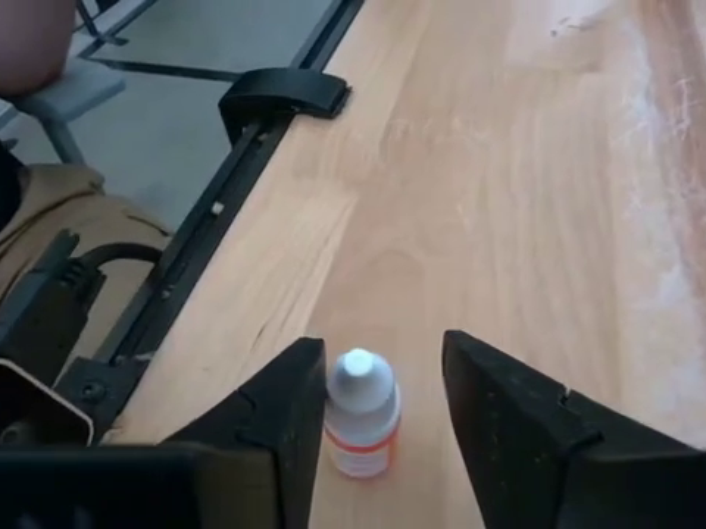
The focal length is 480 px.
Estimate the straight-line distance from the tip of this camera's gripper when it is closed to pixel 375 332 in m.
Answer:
0.04

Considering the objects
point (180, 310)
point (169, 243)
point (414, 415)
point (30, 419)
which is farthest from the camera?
point (169, 243)

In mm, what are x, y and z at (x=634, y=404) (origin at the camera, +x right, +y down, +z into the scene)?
(78, 39, 133)

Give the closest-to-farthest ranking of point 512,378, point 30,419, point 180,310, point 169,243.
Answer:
1. point 512,378
2. point 30,419
3. point 180,310
4. point 169,243

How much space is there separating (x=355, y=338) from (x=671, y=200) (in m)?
0.13

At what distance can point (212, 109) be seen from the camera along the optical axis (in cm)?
173.7

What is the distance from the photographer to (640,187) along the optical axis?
0.19 meters

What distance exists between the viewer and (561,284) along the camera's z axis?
0.16 m

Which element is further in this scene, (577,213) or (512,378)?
(577,213)

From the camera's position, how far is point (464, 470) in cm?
12.4

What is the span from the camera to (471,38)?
0.26 metres

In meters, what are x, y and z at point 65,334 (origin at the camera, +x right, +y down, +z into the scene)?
(-0.079, 0.019, 0.128)

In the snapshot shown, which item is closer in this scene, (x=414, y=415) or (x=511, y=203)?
(x=414, y=415)

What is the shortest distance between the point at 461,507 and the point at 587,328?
0.07 m

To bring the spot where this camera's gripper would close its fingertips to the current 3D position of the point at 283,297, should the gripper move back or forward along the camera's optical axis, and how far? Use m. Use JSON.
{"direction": "forward", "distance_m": 0.053}

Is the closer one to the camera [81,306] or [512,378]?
[512,378]

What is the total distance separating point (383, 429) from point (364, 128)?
0.15m

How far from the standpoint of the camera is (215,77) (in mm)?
1879

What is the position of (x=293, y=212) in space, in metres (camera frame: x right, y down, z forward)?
(-0.024, -0.020, 0.188)

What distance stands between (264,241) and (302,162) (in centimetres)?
4.6

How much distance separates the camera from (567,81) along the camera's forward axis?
23.3 centimetres

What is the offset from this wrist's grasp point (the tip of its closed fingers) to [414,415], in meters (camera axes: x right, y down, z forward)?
(0.010, 0.023, 0.025)

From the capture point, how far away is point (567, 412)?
0.07 metres

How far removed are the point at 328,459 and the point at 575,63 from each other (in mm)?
224

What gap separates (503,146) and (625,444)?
16.5cm

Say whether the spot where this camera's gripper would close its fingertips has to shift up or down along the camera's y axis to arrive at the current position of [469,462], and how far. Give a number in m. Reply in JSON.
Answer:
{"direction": "down", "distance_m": 0.018}

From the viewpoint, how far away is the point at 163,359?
0.15 metres
